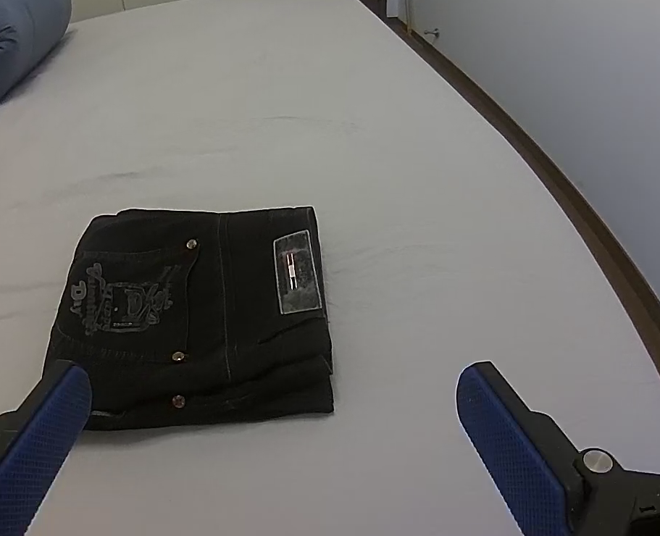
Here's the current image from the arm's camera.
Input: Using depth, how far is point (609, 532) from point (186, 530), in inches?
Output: 11.6
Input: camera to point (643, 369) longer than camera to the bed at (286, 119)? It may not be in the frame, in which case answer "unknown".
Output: no
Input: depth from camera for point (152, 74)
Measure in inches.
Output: 32.1
